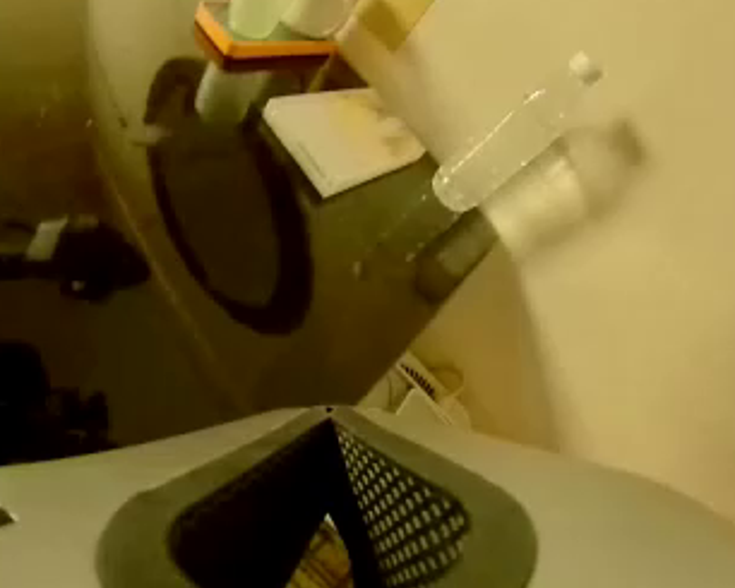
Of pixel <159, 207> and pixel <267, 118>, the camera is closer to pixel <159, 207>.
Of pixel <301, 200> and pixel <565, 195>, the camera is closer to pixel <301, 200>.
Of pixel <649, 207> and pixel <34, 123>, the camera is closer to pixel <34, 123>.
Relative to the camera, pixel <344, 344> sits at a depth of 271 millimetres.
